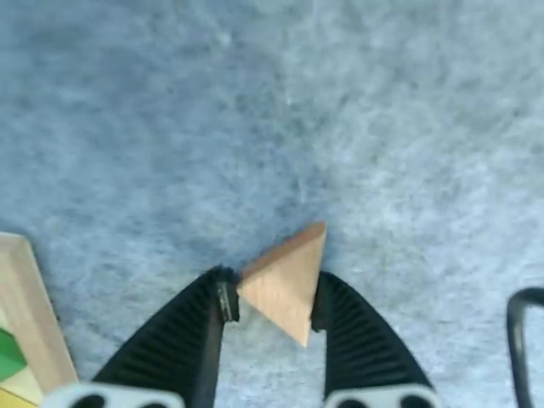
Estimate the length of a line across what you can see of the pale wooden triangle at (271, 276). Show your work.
Physical size ≈ 2.1 cm
Edges: (241, 272), (316, 284)
Size in pixels = √((316 - 241)² + (284 - 272)²) = 76 px
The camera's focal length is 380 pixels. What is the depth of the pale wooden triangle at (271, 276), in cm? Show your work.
Distance from the camera = focal length · physical size / size in pixels = 380 · 2.1 / 76 = 10.5 cm
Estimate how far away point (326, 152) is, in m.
0.089
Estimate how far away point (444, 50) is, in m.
0.075
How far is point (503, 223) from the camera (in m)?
0.097
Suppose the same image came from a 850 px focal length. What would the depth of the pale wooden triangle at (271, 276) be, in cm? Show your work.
Distance from the camera = focal length · physical size / size in pixels = 850 · 2.1 / 76 = 23.5 cm
